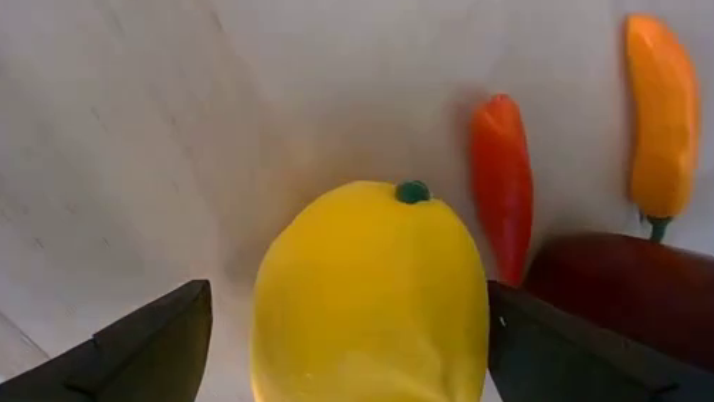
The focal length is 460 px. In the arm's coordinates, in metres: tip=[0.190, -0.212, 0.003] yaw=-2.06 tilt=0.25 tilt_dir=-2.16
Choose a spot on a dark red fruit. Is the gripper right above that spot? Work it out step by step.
Dark red fruit: pixel (652, 299)
Going straight down, the gripper lands at: (349, 304)
Offset right in the picture ≈ 0.067 m
Offset up in the picture ≈ 0.004 m
Picture right, in the arm's axes = (cos(yaw), sin(yaw)) = (cos(-2.06), sin(-2.06)) = (-0.470, -0.883)
Picture up, in the arm's axes = (-sin(yaw), cos(yaw)) = (0.883, -0.470)
Move = offset right × picture right + offset up × picture up = 0.067 × (-0.470, -0.883) + 0.004 × (0.883, -0.470) = (-0.028, -0.061) m
Goal = tip + move = (0.190, -0.212) + (-0.028, -0.061) = (0.162, -0.273) m
Distance to move = √((-0.028)² + (-0.061)²) = 0.067 m
Lined up (within 0.02 m)? 0.067 ≥ 0.02, so no
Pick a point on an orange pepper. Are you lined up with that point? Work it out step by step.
Orange pepper: pixel (660, 114)
Going straight down, the gripper lands at: (349, 304)
Offset right in the picture ≈ 0.092 m
Offset up in the picture ≈ 0.040 m
Picture right, in the arm's axes = (cos(yaw), sin(yaw)) = (cos(-2.06), sin(-2.06)) = (-0.470, -0.883)
Picture up, in the arm's axes = (-sin(yaw), cos(yaw)) = (0.883, -0.470)
Move = offset right × picture right + offset up × picture up = 0.092 × (-0.470, -0.883) + 0.040 × (0.883, -0.470) = (-0.008, -0.100) m
Goal = tip + move = (0.190, -0.212) + (-0.008, -0.100) = (0.182, -0.312) m
Distance to move = √((-0.008)² + (-0.100)²) = 0.100 m
Lined up (within 0.02 m)? 0.100 ≥ 0.02, so no
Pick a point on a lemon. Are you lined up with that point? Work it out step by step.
Lemon: pixel (368, 326)
Going straight down, the gripper lands at: (349, 304)
Offset right in the picture ≈ -0.003 m
Offset up in the picture ≈ 0.008 m (measured parallel to the ground, though from here the point appears below the landing spot)
Picture right, in the arm's axes = (cos(yaw), sin(yaw)) = (cos(-2.06), sin(-2.06)) = (-0.470, -0.883)
Picture up, in the arm's axes = (-sin(yaw), cos(yaw)) = (0.883, -0.470)
Move = offset right × picture right + offset up × picture up = -0.003 × (-0.470, -0.883) + 0.008 × (0.883, -0.470) = (0.008, -0.001) m
Goal = tip + move = (0.190, -0.212) + (0.008, -0.001) = (0.198, -0.213) m
Distance to move = √(0.008² + (-0.001)²) = 0.008 m
Lined up (within 0.02 m)? 0.008 < 0.02, so yes
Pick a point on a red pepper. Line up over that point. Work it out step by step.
Red pepper: pixel (501, 185)
Going straight down, the gripper lands at: (349, 304)
Offset right in the picture ≈ 0.045 m
Offset up in the picture ≈ 0.023 m
Picture right, in the arm's axes = (cos(yaw), sin(yaw)) = (cos(-2.06), sin(-2.06)) = (-0.470, -0.883)
Picture up, in the arm's axes = (-sin(yaw), cos(yaw)) = (0.883, -0.470)
Move = offset right × picture right + offset up × picture up = 0.045 × (-0.470, -0.883) + 0.023 × (0.883, -0.470) = (-0.001, -0.051) m
Goal = tip + move = (0.190, -0.212) + (-0.001, -0.051) = (0.189, -0.263) m
Distance to move = √((-0.001)² + (-0.051)²) = 0.051 m
Lined up already (within 0.02 m)? 0.051 ≥ 0.02, so no
